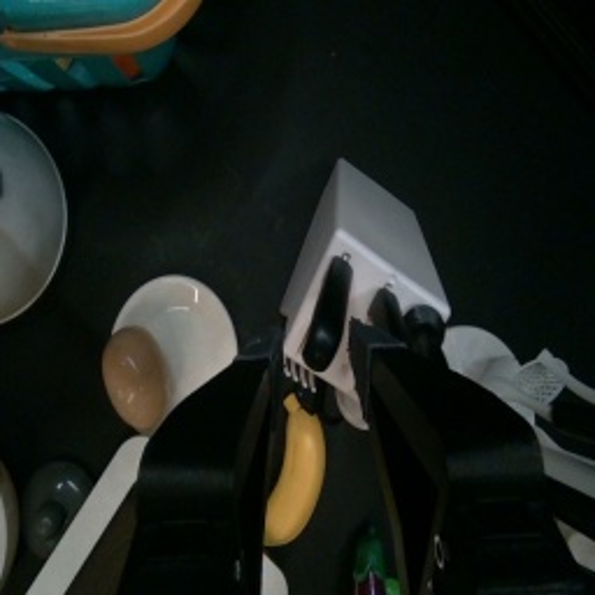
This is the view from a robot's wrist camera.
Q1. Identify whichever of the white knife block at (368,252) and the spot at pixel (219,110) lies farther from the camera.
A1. I'd go with the spot at pixel (219,110).

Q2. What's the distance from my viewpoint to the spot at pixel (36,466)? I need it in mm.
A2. Close to 279 mm.

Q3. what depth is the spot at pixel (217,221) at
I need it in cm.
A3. Its depth is about 30.7 cm.

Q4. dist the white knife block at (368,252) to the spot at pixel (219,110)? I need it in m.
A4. Estimated: 0.189 m.

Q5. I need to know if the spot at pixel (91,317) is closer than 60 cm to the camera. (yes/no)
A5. yes

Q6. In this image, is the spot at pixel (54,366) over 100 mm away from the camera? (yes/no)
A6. yes

